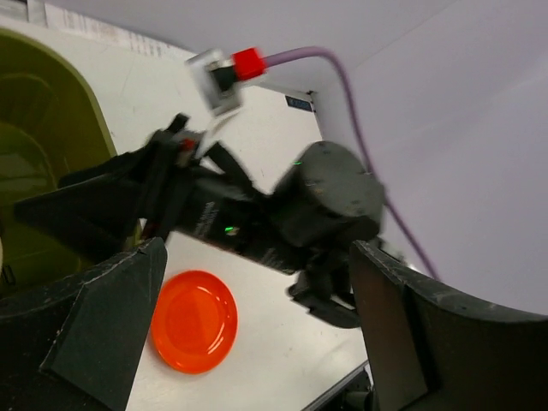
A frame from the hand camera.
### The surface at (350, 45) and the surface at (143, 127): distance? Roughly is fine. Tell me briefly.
Around 22 inches.

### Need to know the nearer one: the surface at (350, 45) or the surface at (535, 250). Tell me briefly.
The nearer one is the surface at (535, 250).

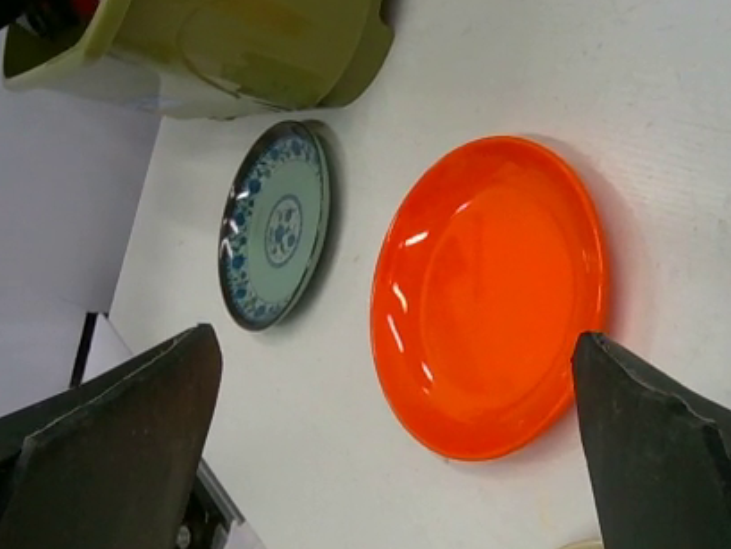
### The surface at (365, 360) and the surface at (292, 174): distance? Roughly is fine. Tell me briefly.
Around 7 inches.

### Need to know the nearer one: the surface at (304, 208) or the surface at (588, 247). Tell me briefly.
The nearer one is the surface at (588, 247).

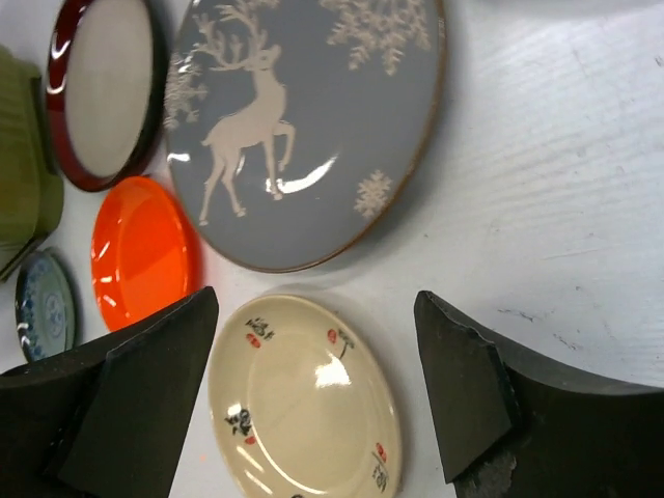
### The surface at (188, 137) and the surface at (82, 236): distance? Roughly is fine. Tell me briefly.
Around 9 inches.

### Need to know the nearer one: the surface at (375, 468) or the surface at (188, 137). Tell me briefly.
The nearer one is the surface at (375, 468).

